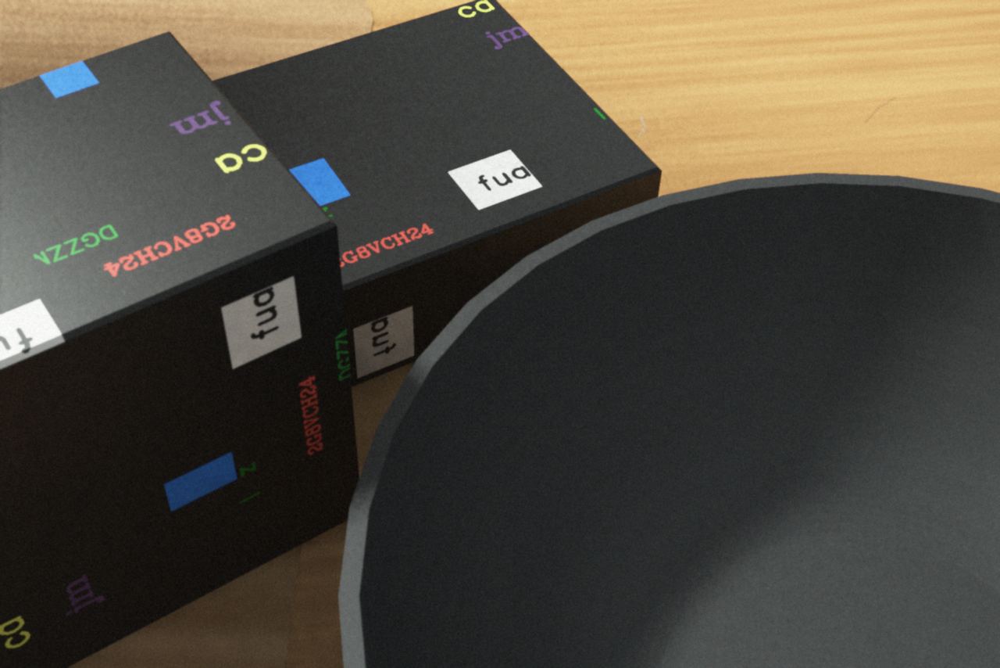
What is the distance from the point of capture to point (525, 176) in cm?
28.8

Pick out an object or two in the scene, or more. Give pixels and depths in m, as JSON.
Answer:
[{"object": "box", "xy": [438, 163], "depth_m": 0.290}]

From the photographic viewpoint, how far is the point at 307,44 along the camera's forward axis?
36.9 cm

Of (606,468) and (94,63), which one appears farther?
(606,468)

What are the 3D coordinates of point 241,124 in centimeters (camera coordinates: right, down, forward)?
(-4.3, -3.4, 22.3)

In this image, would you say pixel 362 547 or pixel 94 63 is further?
pixel 94 63

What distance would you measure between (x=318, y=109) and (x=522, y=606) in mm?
126

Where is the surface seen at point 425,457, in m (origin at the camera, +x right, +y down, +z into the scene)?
(-0.012, 0.020, 0.224)

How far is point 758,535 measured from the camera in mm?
260

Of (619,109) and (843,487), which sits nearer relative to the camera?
(843,487)

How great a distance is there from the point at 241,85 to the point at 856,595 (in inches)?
6.75

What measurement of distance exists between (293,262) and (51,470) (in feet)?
0.159

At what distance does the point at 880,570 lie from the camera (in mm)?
256

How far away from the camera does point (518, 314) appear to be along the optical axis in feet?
0.792

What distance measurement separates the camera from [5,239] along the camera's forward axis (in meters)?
0.203

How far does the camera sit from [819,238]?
0.264 m

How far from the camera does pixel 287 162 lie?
0.289m
